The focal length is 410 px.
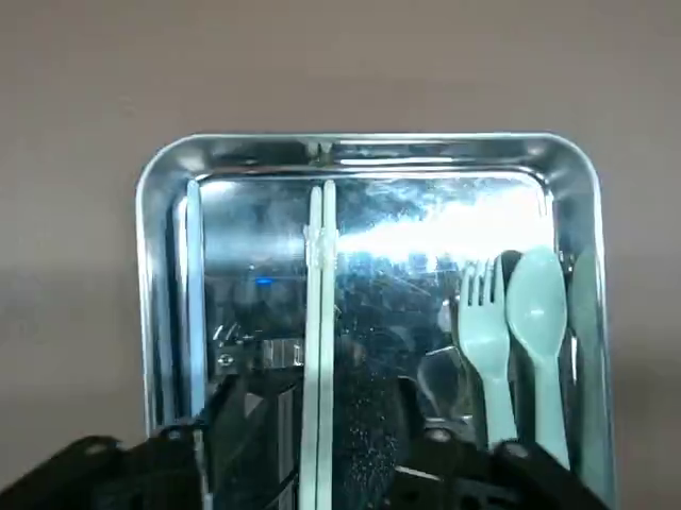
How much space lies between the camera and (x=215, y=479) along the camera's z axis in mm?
116

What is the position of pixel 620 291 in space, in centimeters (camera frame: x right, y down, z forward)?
(14.8, 1.6, 21.8)

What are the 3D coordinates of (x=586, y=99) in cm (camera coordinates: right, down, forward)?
(13.0, -8.6, 21.8)

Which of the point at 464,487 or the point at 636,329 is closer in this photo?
the point at 464,487

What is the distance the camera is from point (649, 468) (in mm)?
217

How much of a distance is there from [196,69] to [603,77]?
0.691ft

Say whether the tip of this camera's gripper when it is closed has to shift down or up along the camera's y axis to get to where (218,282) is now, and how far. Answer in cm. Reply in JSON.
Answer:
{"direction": "up", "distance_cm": 4.1}

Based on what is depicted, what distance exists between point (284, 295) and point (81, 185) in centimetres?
10.2

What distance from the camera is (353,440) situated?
190 mm

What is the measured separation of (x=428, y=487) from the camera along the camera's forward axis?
78 millimetres

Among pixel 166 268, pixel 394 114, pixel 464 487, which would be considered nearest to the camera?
pixel 464 487

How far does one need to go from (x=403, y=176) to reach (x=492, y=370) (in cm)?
10.3

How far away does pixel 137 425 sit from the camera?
0.597 feet

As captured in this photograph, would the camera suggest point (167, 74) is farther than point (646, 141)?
No

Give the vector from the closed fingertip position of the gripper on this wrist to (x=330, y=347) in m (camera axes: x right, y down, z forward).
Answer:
(0.003, -0.011, 0.032)

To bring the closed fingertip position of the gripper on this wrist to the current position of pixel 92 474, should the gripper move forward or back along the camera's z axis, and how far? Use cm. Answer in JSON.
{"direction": "back", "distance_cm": 6.3}

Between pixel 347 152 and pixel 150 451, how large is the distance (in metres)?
0.138

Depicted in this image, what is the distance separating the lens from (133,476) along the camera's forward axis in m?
0.090

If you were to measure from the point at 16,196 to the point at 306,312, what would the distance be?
0.444 ft

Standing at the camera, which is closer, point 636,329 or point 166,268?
point 166,268

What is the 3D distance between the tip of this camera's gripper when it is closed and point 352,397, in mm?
39

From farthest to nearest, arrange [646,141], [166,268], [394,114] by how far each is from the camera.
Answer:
[646,141]
[394,114]
[166,268]

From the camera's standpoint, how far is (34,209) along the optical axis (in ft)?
0.582

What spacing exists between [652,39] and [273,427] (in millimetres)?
284

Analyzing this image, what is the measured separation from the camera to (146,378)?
0.160 metres

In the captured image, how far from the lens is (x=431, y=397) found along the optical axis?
0.645 ft

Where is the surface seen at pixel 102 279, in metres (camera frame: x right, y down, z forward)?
(-0.106, 0.008, 0.181)
